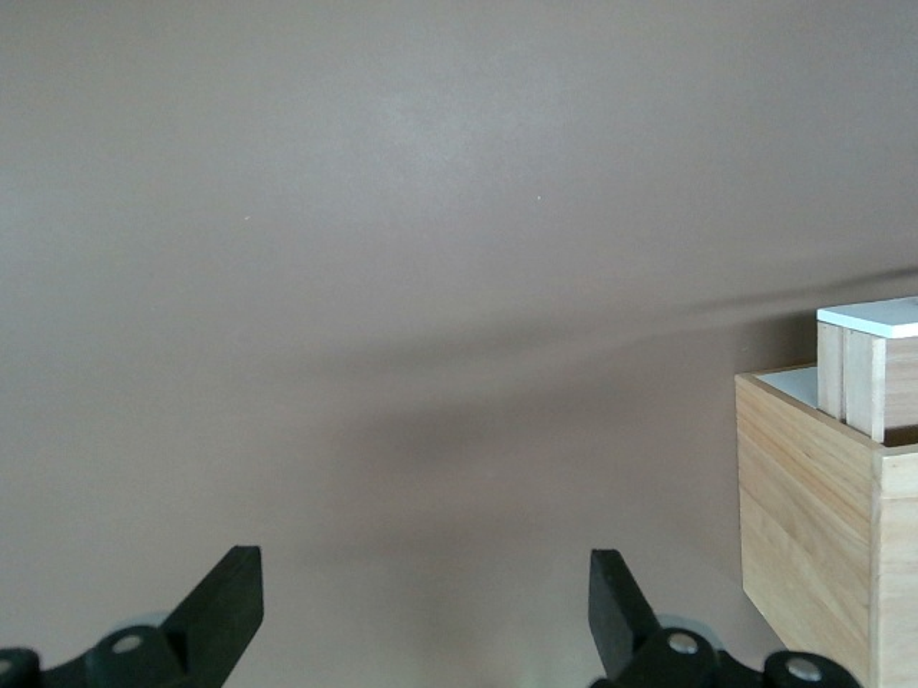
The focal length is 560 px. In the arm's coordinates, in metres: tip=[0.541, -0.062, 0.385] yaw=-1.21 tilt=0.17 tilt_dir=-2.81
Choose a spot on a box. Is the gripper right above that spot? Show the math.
Box: at (826, 495)
Spot straight below the gripper: (454, 311)
Offset right in the image ≈ 0.298 m
Offset up in the image ≈ -0.128 m
Image right, in the arm's axes = (cos(yaw), sin(yaw)) = (cos(-1.21), sin(-1.21)) = (0.353, -0.936)
Image up, in the arm's axes = (-sin(yaw), cos(yaw)) = (0.936, 0.353)
Move = offset right * image right + offset up * image up = 0.298 * (0.353, -0.936) + (-0.128) * (0.936, 0.353) = (-0.015, -0.324) m
Target = tip + move = (0.541, -0.062) + (-0.015, -0.324) = (0.526, -0.386) m
Length of the move = sqrt((-0.015)^2 + (-0.324)^2) = 0.324 m
Lined up (within 0.02 m)? 0.324 >= 0.02, so no
